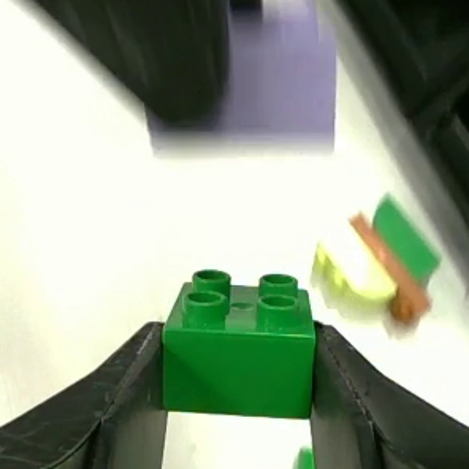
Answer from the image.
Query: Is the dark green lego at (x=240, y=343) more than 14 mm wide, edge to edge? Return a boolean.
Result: true
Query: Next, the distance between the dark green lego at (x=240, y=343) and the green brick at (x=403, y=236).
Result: Just about 229 mm.
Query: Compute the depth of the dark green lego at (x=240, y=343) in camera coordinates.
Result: Depth: 127 mm.
